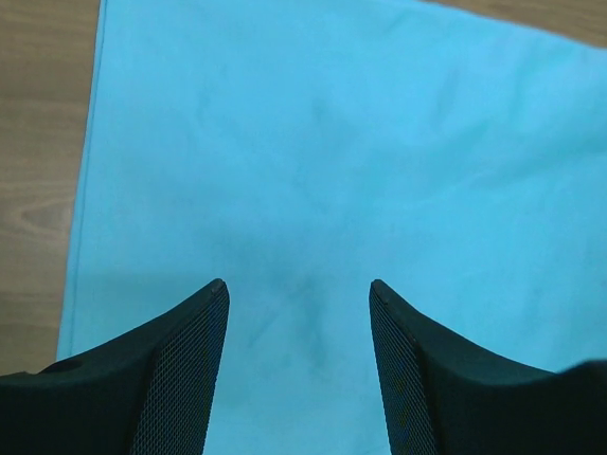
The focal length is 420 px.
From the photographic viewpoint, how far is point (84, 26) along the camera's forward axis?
0.743 feet

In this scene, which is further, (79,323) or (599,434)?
(79,323)

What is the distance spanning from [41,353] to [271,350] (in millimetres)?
120

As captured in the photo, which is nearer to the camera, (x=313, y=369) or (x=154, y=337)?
(x=154, y=337)

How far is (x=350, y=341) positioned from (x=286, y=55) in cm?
17.8

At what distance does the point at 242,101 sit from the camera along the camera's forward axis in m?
0.24

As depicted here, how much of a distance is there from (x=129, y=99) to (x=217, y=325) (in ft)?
0.51

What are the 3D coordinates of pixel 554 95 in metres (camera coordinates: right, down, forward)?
(0.183, -0.096, 0.296)

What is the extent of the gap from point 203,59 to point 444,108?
6.12 inches

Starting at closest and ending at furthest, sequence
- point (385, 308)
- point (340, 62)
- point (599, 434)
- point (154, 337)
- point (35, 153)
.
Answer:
point (599, 434) → point (154, 337) → point (385, 308) → point (35, 153) → point (340, 62)

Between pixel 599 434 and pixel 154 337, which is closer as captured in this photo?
pixel 599 434

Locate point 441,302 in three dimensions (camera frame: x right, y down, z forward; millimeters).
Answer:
(90, 49, 268)

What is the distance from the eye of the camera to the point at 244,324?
23.8cm

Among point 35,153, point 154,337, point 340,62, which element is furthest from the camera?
point 340,62

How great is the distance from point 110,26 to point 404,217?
0.20m

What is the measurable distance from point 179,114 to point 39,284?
11.6cm

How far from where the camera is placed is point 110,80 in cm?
22.8

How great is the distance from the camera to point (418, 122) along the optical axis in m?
0.27

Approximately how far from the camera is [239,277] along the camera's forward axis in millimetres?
239

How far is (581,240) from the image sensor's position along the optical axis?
0.972ft

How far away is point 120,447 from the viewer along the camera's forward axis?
0.07 meters

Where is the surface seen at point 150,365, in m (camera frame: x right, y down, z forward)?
(-0.030, 0.027, 0.081)

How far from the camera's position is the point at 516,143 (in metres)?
0.29
